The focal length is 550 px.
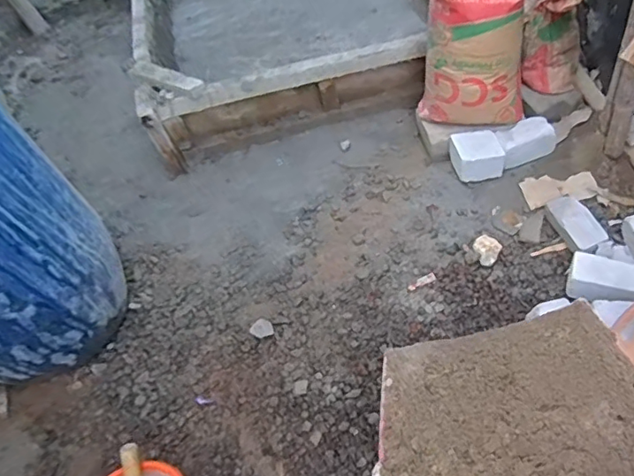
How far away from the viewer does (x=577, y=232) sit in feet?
4.908

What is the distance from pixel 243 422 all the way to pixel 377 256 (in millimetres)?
596

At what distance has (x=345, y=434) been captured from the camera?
4.560 feet

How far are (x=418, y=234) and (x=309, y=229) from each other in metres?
0.348

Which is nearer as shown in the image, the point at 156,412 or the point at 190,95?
the point at 156,412

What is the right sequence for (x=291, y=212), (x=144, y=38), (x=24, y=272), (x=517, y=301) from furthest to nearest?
1. (x=144, y=38)
2. (x=291, y=212)
3. (x=517, y=301)
4. (x=24, y=272)

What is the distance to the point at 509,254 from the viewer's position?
5.141ft

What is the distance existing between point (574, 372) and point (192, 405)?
1170 millimetres

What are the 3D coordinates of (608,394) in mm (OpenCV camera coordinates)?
(318, 171, 540)

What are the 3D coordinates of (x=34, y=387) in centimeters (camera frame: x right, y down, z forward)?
(-72.7, 40.4, 167.8)

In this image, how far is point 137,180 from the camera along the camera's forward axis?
6.730 feet

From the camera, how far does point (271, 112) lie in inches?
77.75

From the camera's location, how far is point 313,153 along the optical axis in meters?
2.004

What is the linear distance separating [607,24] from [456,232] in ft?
2.973

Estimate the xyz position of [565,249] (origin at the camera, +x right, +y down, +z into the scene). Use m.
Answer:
(0.735, 0.031, 1.508)

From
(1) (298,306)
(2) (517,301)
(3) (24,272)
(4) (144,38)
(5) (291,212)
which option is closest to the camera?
(3) (24,272)

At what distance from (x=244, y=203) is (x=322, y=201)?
0.250m

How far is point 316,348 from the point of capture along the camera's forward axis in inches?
61.24

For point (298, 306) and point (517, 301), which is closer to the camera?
point (517, 301)

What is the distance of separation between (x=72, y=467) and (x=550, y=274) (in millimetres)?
1337

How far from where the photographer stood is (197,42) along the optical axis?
2.440 metres

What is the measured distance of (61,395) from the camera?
165.8cm

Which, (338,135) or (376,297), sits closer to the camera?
(376,297)
